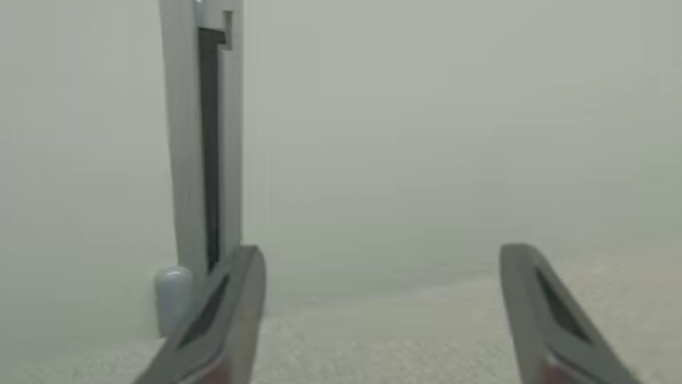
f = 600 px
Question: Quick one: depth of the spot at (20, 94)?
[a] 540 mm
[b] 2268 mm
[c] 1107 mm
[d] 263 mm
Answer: a

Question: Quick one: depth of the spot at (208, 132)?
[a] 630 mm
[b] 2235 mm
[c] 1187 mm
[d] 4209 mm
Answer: a

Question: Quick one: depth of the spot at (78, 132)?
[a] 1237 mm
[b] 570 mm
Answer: b

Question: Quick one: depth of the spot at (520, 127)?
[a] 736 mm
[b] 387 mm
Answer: a

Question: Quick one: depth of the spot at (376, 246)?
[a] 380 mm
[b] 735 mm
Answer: b

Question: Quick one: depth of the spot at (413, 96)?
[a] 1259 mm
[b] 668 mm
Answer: b

